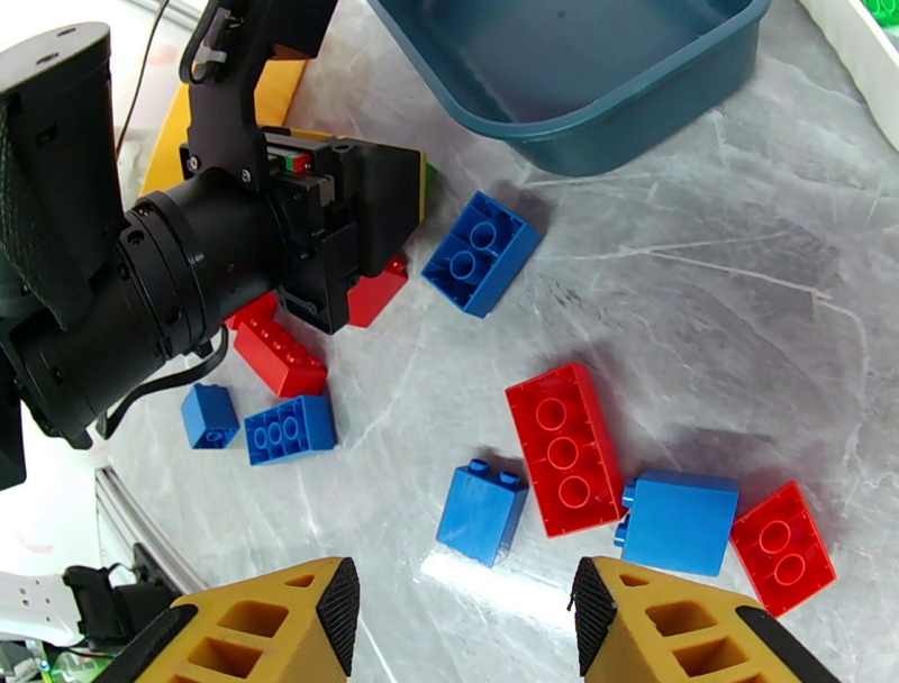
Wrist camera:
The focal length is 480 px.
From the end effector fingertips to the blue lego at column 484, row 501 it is 111 millimetres.
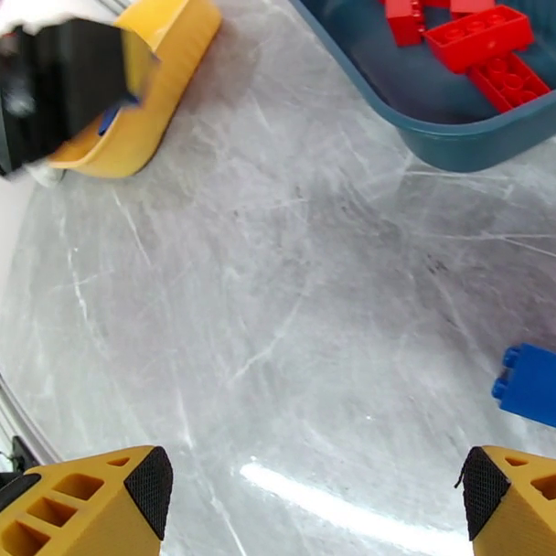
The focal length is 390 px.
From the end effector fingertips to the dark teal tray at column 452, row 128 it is 140 millimetres.
